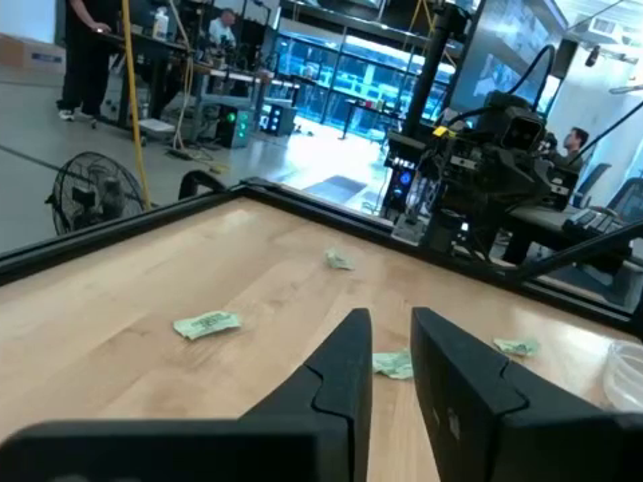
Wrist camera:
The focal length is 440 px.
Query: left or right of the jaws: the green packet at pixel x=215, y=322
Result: left
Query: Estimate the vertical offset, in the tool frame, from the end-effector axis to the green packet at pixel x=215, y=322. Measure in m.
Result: down by 0.151
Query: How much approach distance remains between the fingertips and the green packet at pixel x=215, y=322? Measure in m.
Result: 0.261
